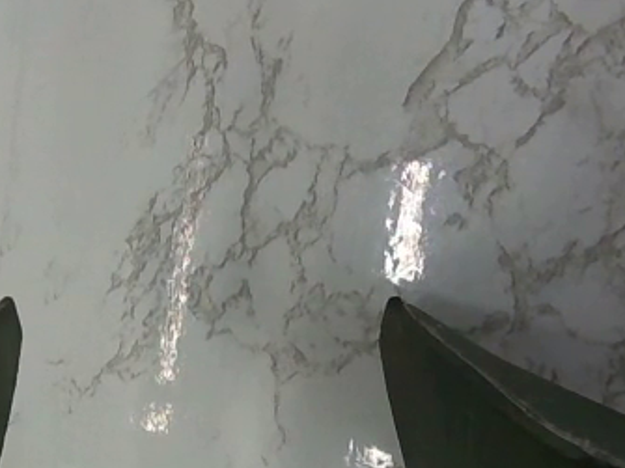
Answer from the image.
Measured from the camera, is point 571,396 farther than point 293,366? No
I'm trying to figure out if point 390,30 or point 489,435 is closer to the camera. Which? Point 489,435
Camera-to-point 148,448 range, in inches? A rough figure will do. Spell it out. Eight inches
What's the length of the vector from point 34,82 to point 293,366, in inches? A rough figure will do. Spell it out. Five inches
Going by depth from the camera, is point 377,36 the nearer one relative to point 34,82? Yes
Say how far point 390,30 is from point 148,448. In inches, please. A rough figure will do. Spell it out. Five inches
How far is point 377,36 to point 489,435, in inches? A rough figure will do. Spell it out. Four inches
